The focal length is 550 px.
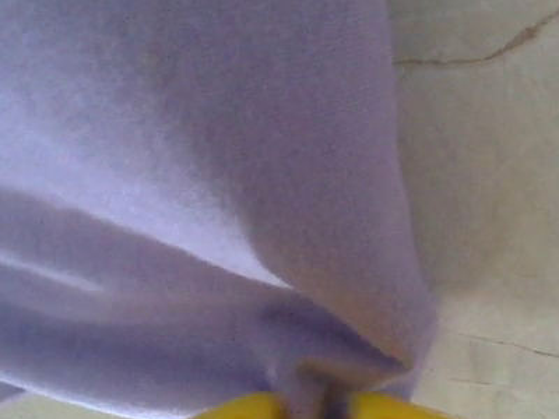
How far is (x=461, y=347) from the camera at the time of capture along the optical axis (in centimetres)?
10.9

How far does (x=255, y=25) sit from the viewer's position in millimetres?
90

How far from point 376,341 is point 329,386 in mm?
12

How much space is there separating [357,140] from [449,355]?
0.051 m

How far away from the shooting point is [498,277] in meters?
0.100

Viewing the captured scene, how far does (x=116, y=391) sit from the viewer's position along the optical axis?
0.127 metres

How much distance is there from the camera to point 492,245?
98 millimetres

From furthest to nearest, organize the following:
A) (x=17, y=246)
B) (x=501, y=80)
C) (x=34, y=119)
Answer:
(x=17, y=246)
(x=34, y=119)
(x=501, y=80)

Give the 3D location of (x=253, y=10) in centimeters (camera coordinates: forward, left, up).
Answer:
(8.9, 0.4, 3.2)

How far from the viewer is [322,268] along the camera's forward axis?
9.9cm

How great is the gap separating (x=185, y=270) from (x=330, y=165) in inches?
1.60

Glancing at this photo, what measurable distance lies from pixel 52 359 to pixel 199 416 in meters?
0.068

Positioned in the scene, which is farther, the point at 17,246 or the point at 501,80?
the point at 17,246

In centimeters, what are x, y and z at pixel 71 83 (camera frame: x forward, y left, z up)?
(10.1, 3.7, 2.3)

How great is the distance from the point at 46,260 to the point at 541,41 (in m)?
0.109

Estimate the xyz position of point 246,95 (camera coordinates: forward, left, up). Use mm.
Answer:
(94, 5, 19)

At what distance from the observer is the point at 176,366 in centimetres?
12.0

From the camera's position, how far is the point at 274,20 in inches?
3.49

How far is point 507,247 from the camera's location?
0.097 m

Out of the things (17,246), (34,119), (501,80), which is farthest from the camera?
(17,246)

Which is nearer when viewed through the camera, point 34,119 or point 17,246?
point 34,119
